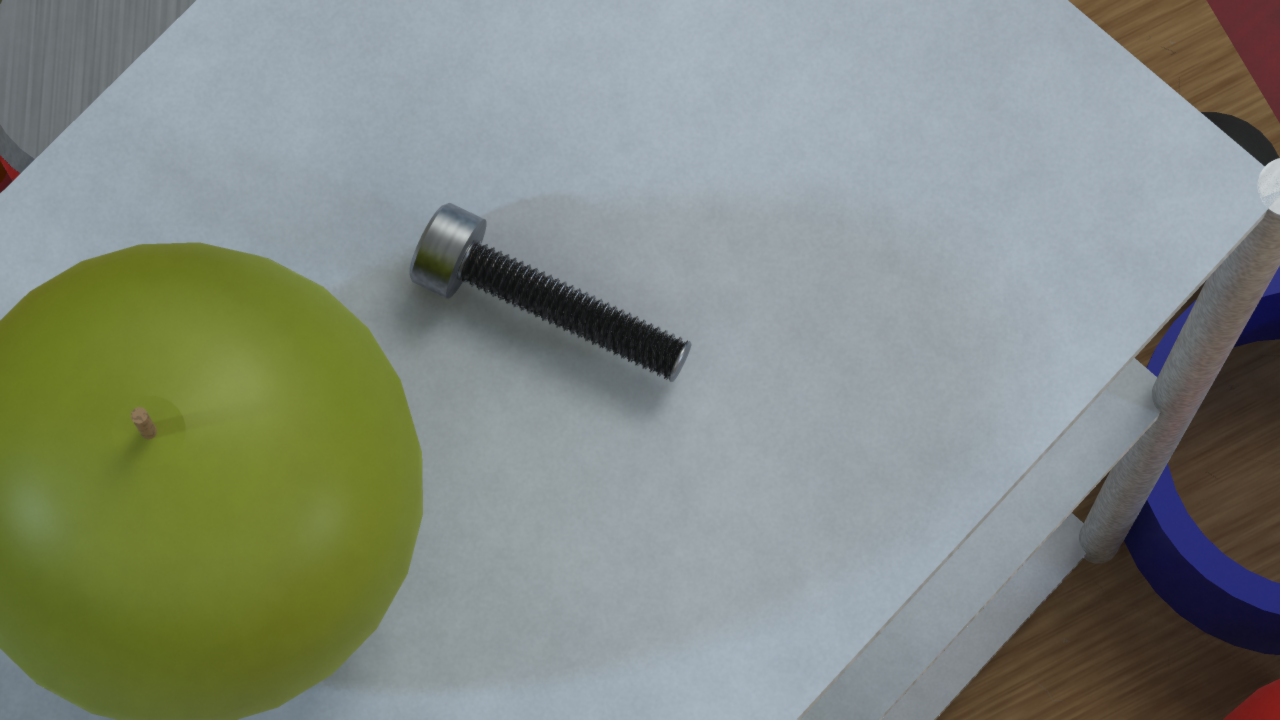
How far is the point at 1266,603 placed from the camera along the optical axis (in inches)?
34.28

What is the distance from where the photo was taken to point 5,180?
0.953m

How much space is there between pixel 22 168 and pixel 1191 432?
0.309 meters

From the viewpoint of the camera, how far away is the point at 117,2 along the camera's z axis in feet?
2.740

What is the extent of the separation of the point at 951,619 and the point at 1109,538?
0.139 m

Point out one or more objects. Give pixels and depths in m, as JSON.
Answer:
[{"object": "bolt", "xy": [535, 292], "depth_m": 0.618}]

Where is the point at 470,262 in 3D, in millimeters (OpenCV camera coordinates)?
(-29, -17, 619)

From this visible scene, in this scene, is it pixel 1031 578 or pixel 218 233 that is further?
pixel 1031 578

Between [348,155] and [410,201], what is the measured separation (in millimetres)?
14

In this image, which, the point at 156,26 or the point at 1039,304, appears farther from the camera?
the point at 156,26

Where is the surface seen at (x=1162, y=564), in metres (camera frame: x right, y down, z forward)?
(0.130, 0.051, 0.897)

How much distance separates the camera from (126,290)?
56.2 centimetres

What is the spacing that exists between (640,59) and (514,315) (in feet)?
0.170

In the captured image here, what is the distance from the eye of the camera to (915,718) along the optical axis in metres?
0.907

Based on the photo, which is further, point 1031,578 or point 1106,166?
point 1031,578

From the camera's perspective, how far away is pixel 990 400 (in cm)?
62.3

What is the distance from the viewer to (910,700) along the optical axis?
35.76 inches

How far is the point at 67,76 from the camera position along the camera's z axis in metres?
0.831
